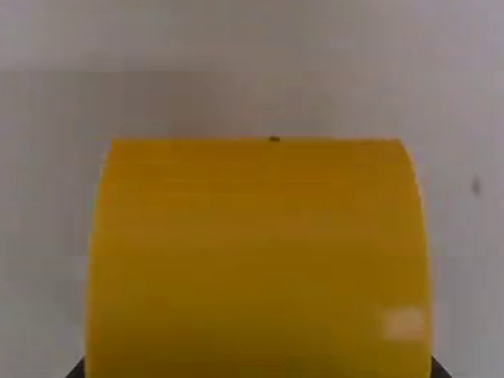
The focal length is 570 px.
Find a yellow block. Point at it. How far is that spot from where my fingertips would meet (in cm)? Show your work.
Where the fingertips would meet: pixel (254, 328), depth ≈ 9.5 cm
Yellow block: pixel (261, 277), depth ≈ 5.8 cm
Forward = object depth − fingertip depth = 5.8 − 9.5 = -3.7 cm
Right of the fingertips ≈ 0.1 cm
Down from the fingertips ≈ -1.9 cm
Distance = √(forward² + right² + down²) = √((-3.7)² + 0.1² + (-1.9)²) = 4.2 cm
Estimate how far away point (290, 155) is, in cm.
6.7
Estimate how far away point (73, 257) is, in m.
0.10
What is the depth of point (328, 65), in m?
0.08
